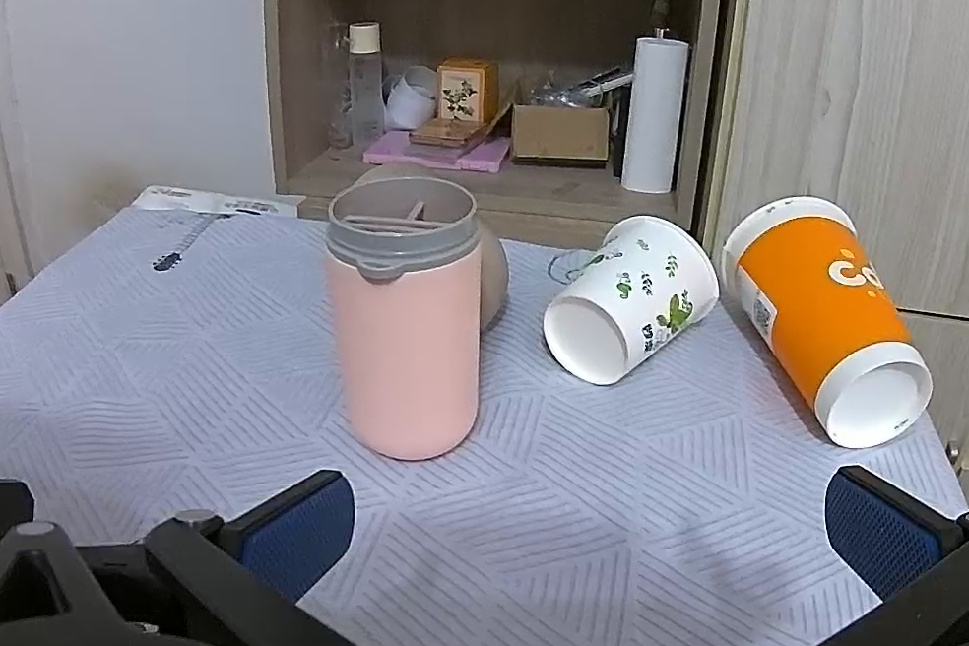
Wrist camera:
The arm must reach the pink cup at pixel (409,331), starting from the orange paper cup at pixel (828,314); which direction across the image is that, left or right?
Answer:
Left
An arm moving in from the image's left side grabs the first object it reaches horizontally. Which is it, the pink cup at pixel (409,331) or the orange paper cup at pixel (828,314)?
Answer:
The pink cup
